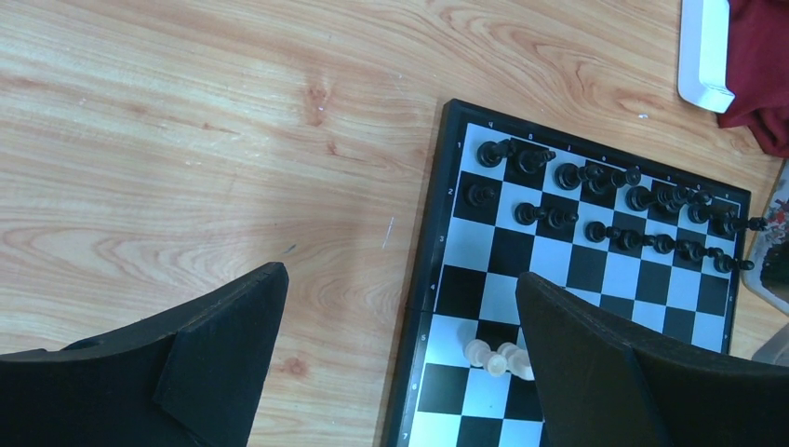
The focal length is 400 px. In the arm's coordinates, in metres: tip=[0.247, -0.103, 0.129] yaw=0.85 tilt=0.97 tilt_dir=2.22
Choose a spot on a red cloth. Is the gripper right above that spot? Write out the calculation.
Red cloth: pixel (757, 64)
Going straight down, the gripper lands at: (351, 267)
Gap right in the picture: about 0.321 m
Gap up in the picture: about 0.168 m
Picture right, in the arm's axes = (cos(yaw), sin(yaw)) = (cos(0.85), sin(0.85)) = (0.660, 0.751)
Picture up, in the arm's axes = (-sin(yaw), cos(yaw)) = (-0.751, 0.660)
Move = gap right * picture right + gap up * picture up = 0.321 * (0.660, 0.751) + 0.168 * (-0.751, 0.660) = (0.086, 0.352) m
Goal = tip + move = (0.247, -0.103) + (0.086, 0.352) = (0.333, 0.249) m
Length of the move = sqrt(0.086^2 + 0.352^2) = 0.362 m
Lined up (within 0.02 m)? 0.362 >= 0.02, so no
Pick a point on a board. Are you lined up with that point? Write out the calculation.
Board: pixel (456, 405)
Going straight down, the gripper lands at: (351, 267)
Gap right in the picture: about 0.069 m
Gap up in the picture: about -0.089 m
Picture right, in the arm's axes = (cos(yaw), sin(yaw)) = (cos(0.85), sin(0.85)) = (0.660, 0.751)
Picture up, in the arm's axes = (-sin(yaw), cos(yaw)) = (-0.751, 0.660)
Move = gap right * picture right + gap up * picture up = 0.069 * (0.660, 0.751) + (-0.089) * (-0.751, 0.660) = (0.112, -0.007) m
Goal = tip + move = (0.247, -0.103) + (0.112, -0.007) = (0.359, -0.110) m
Length of the move = sqrt(0.112^2 + (-0.007)^2) = 0.112 m
Lined up (within 0.02 m)? 0.112 >= 0.02, so no
